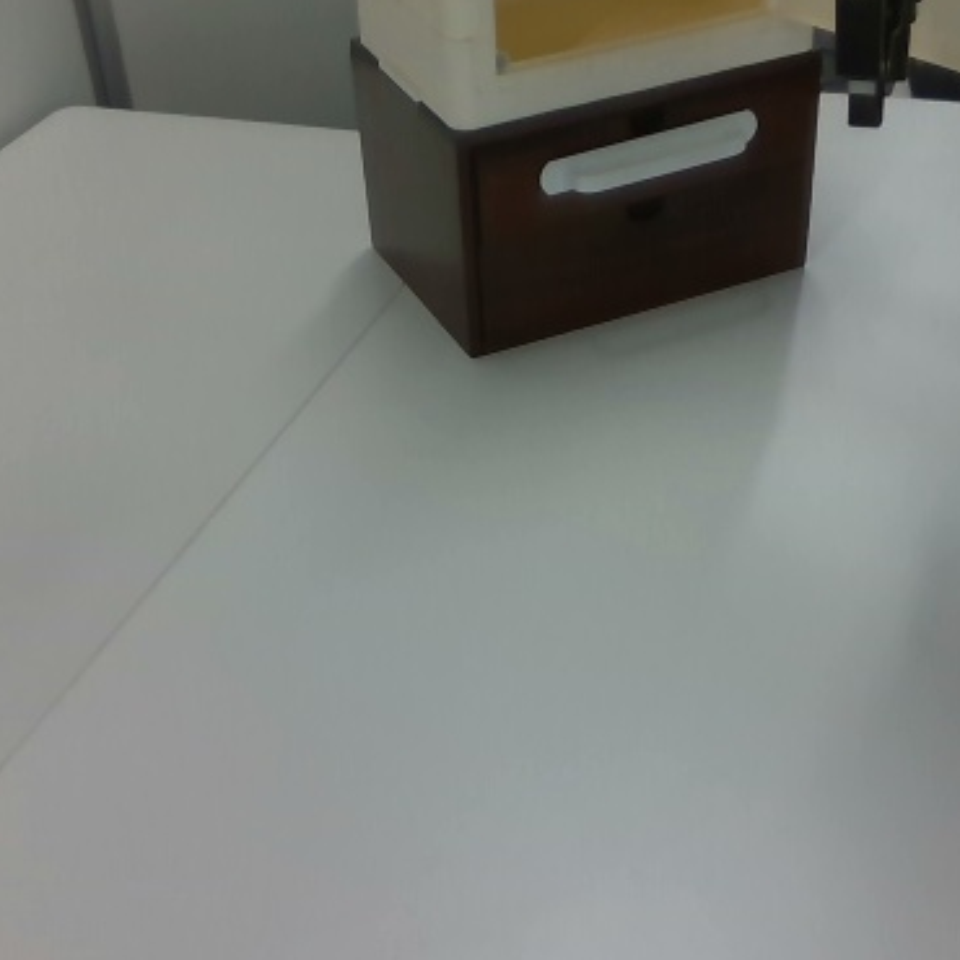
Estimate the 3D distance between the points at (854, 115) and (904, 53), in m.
0.081
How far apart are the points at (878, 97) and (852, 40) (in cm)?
5.8
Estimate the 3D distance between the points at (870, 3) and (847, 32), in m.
0.024
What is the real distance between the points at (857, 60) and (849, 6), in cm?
4.0
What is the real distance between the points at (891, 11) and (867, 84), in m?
0.045
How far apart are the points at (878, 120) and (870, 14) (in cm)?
8.8
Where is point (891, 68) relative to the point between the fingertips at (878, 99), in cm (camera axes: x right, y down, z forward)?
1.3, -2.6, 1.8
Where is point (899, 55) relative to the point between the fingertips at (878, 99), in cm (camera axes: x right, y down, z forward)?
1.7, -3.2, 1.0
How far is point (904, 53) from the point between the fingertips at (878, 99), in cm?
3.9
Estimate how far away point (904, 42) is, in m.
1.058
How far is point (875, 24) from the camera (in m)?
0.954
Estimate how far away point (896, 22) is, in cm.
98.3
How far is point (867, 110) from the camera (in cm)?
101.3
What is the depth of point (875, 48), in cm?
96.4
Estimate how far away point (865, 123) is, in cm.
102.1
